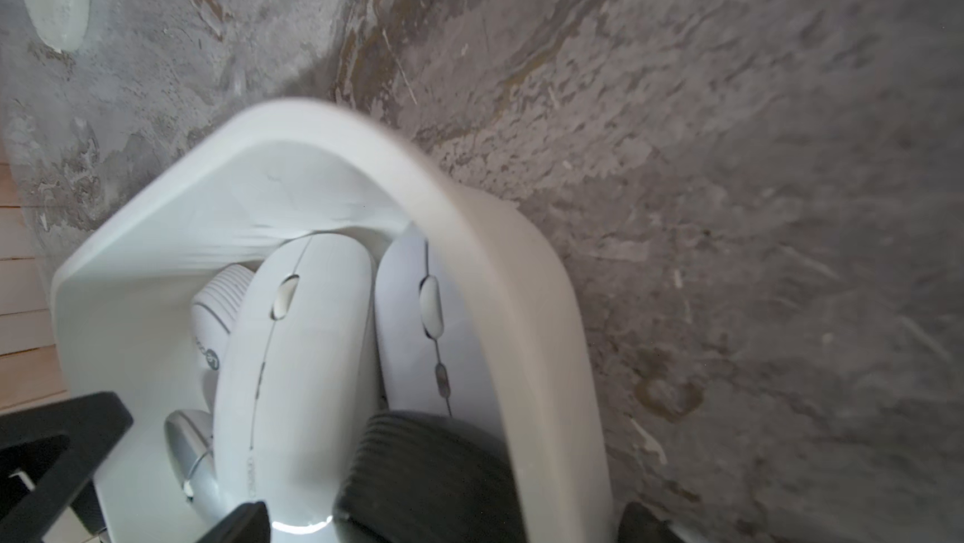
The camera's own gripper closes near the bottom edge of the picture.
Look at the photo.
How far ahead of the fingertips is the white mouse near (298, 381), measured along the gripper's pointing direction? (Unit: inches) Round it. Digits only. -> 1
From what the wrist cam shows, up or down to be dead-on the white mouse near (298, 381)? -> up
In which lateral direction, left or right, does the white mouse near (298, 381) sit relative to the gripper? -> left
